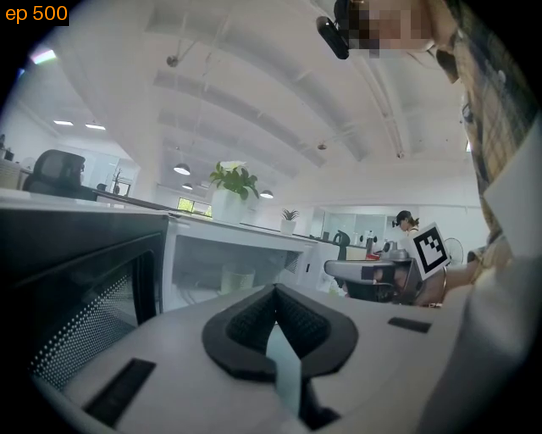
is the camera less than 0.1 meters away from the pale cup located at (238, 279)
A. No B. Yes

A

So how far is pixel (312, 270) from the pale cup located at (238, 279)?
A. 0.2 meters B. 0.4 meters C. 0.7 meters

A

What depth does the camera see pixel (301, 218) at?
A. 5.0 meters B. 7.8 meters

A

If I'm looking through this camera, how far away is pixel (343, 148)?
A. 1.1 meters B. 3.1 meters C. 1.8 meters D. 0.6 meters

B

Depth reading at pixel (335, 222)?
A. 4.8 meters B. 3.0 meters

A

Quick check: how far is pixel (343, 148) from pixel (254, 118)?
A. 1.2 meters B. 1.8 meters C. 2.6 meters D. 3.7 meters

C

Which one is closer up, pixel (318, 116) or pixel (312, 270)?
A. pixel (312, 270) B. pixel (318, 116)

A

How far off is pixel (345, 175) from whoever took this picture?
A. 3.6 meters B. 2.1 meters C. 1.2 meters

A

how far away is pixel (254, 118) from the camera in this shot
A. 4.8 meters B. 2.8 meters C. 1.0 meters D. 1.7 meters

B

